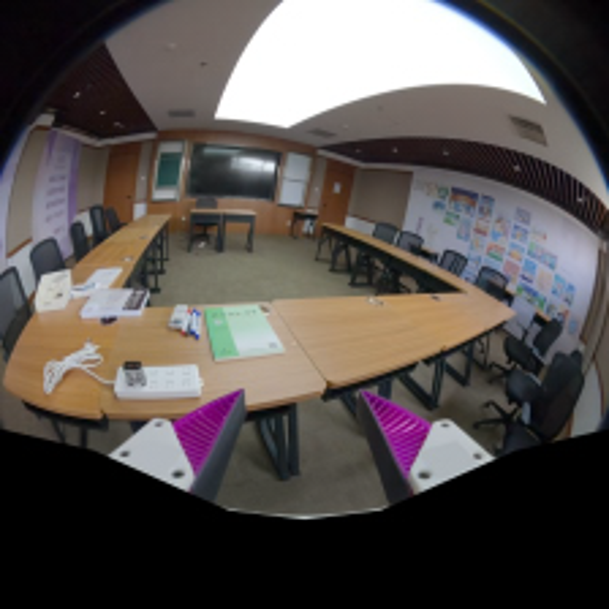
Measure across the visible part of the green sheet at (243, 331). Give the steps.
Physical size ≈ 19.5 cm
Edges: (209, 335), (269, 328)
Size in pixels = √((269 - 209)² + (335 - 328)²) = 60 px
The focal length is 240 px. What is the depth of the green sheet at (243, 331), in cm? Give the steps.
Distance = focal length · physical size / size in pixels = 240 · 19.5 / 60 = 78.0 cm
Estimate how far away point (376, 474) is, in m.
1.001
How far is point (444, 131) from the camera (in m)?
2.233
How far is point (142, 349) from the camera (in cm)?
56.0
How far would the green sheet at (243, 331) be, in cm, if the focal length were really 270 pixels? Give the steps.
Distance = focal length · physical size / size in pixels = 270 · 19.5 / 60 = 87.8 cm
